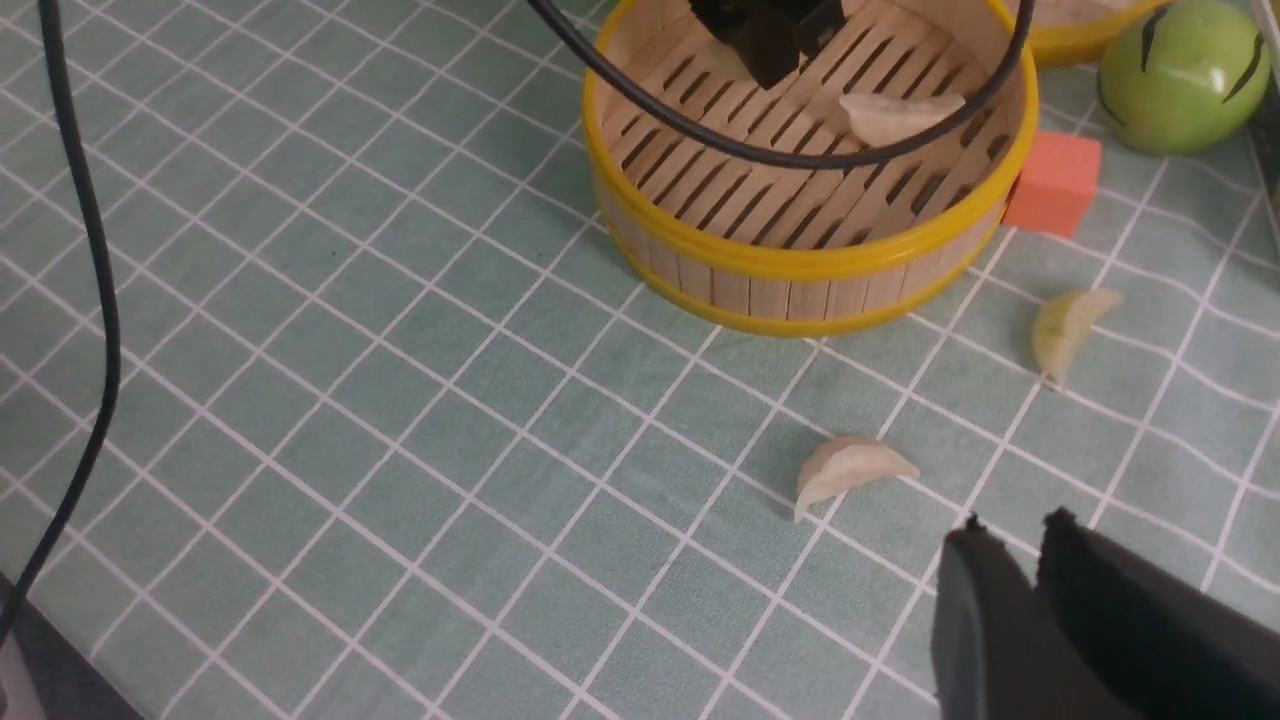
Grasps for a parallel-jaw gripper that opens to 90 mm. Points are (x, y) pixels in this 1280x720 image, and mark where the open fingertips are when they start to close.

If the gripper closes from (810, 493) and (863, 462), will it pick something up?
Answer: No

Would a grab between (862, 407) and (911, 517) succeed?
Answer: Yes

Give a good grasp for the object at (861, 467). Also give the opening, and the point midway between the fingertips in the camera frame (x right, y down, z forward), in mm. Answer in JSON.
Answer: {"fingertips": [[823, 428], [863, 509]], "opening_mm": 42, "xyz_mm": [84, 42, 415]}

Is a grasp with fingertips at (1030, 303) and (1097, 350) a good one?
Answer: Yes

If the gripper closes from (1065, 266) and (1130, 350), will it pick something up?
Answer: Yes

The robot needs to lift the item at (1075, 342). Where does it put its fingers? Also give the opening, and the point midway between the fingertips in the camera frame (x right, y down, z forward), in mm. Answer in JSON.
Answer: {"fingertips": [[1025, 296], [1106, 348]], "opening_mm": 44, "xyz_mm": [196, -27, 440]}

